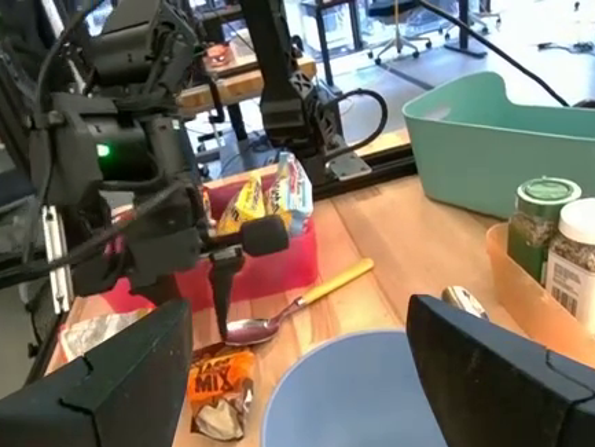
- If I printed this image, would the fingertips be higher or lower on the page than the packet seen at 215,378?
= higher
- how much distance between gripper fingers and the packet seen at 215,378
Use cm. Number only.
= 29.7
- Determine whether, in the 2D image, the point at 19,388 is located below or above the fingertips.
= below
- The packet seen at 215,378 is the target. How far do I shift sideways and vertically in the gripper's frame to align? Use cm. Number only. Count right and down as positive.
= -5.6, 18.7
